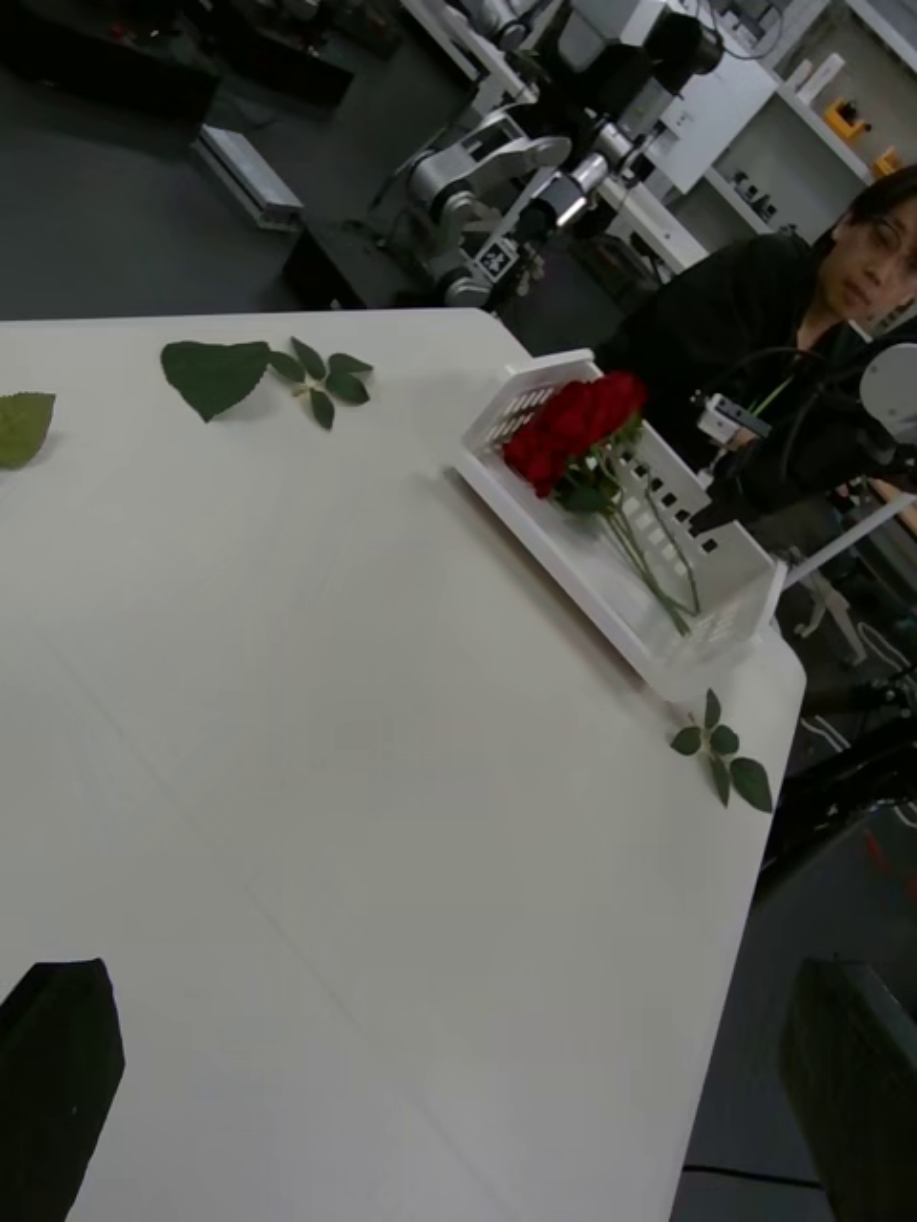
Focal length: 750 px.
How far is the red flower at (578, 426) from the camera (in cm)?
82.1
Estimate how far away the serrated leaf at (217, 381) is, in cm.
58.4
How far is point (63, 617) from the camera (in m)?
0.425
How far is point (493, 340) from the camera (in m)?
1.068
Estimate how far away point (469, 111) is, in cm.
440.4
